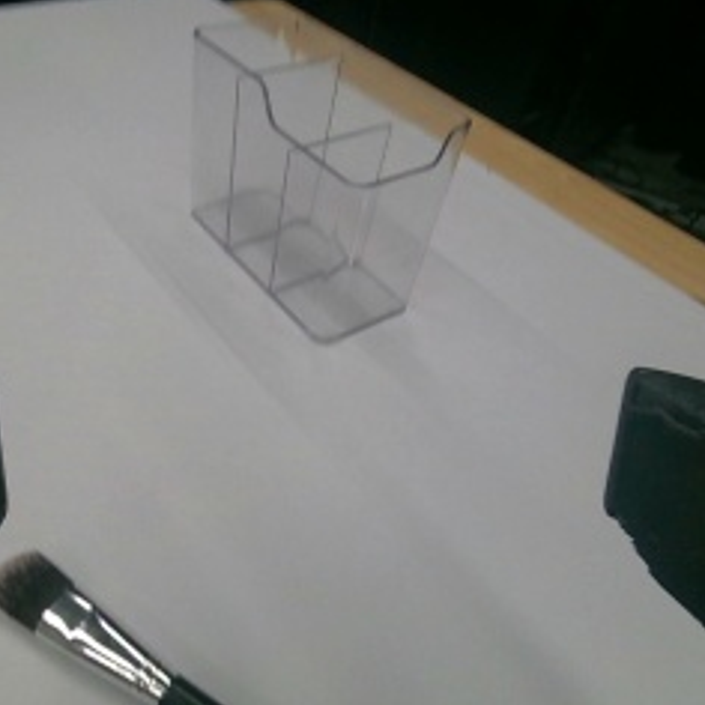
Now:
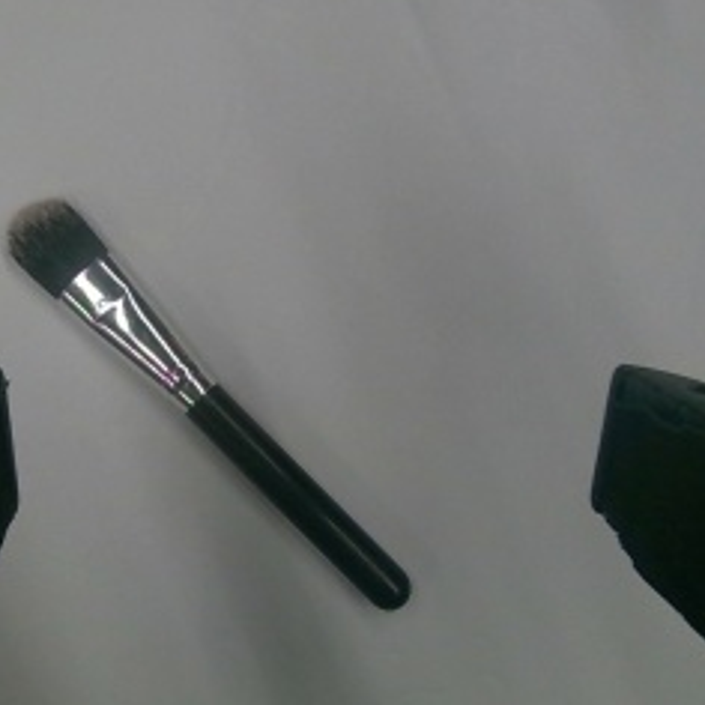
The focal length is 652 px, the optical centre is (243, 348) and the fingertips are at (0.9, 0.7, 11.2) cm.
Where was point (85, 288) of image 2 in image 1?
[57, 613]
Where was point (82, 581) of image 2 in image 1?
out of view
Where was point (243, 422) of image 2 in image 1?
[210, 699]
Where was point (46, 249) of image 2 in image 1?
[23, 589]
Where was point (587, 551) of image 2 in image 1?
out of view
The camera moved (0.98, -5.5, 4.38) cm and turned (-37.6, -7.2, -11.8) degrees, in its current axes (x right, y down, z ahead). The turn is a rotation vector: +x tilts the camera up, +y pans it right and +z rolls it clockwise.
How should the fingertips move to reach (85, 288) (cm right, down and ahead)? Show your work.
In image 1: (57, 613)
Lens distortion: small
Without the rotation = (57, 613) rotated by (37.6, 7.2, 11.8) degrees = (145, 135)
Disparity in y = 135 - 288 = -153 px
Pixels from centre = 135 - 348 = -213 px
Depth = (focal length * move down - pixels from centre * move ahead) / disparity = (652 * (-5.5) - (-213) * 4.38) / (-153) = (-3586 - (-932.94)) / (-153) = -2653.06 / (-153) = 17.3 cm
Right of the camera = (x - centre x) * depth / focal length = (85 - 243) * 17.3 / 652 = -4.2 cm
Down from the camera = (y - centre y) * depth / focal length = (288 - 348) * 17.3 / 652 = -1.6 cm
From the fingertips = (right, down, depth) - fingertips = (-4.2, -1.6, 17.3) - (0.9, 0.7, 11.2) = (-5.1, -2.3, 6.1) cm
Between the fingers? no
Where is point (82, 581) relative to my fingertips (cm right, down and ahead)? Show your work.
In image 1: out of view, so can't triangulate
Depth: about 17.4 cm
Right of the camera = (x - centre x) * depth / focal length = (82 - 243) * 17.4 / 652 = -4.3 cm
Down from the camera = (y - centre y) * depth / focal length = (581 - 348) * 17.4 / 652 = 6.2 cm
From the fingertips = (right, down, depth) - fingertips = (-4.3, 6.2, 17.4) - (0.9, 0.7, 11.2) = (-5.2, 5.5, 6.2) cm
Between the fingers? no
